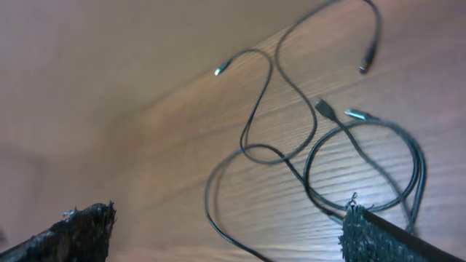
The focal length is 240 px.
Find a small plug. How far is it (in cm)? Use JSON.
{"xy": [324, 108], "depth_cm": 34.5}
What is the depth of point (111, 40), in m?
0.477
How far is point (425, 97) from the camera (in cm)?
27.4
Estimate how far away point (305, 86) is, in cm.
37.9
